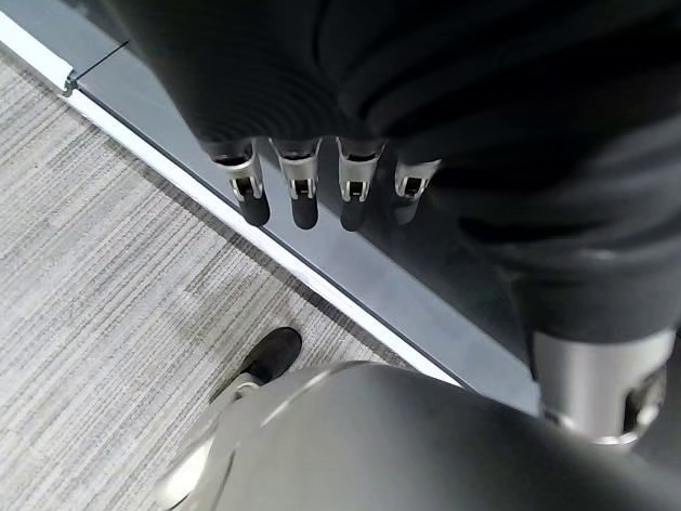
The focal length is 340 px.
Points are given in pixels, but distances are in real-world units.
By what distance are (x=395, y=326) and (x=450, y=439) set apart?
41.3cm

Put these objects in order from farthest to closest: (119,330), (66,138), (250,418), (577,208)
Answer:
(66,138) > (119,330) > (250,418) > (577,208)

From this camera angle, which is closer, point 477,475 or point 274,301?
point 477,475

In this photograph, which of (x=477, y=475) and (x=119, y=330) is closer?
(x=477, y=475)

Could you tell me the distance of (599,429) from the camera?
0.087 metres

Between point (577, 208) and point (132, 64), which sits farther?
point (132, 64)

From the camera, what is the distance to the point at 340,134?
97 millimetres

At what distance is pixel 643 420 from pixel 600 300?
4.9 centimetres

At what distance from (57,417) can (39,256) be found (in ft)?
0.846

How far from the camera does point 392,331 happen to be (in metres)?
0.485

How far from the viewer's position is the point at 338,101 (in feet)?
0.247

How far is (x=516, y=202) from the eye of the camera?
0.237 feet

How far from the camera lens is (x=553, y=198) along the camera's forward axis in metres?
0.065

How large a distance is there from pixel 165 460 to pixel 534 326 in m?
0.632

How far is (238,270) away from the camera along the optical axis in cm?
61.0

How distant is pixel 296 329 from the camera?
1.998ft

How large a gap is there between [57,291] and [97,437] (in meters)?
0.241

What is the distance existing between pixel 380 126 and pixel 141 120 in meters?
0.515

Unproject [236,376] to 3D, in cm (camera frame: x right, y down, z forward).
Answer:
(-17.8, 20.8, 56.9)

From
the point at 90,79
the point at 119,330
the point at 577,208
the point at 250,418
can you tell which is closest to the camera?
the point at 577,208

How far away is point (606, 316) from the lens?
0.250 ft

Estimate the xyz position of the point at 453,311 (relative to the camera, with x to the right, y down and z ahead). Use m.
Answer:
(0.174, 0.087, 0.514)

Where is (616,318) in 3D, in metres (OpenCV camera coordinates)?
(0.063, 0.015, 0.076)
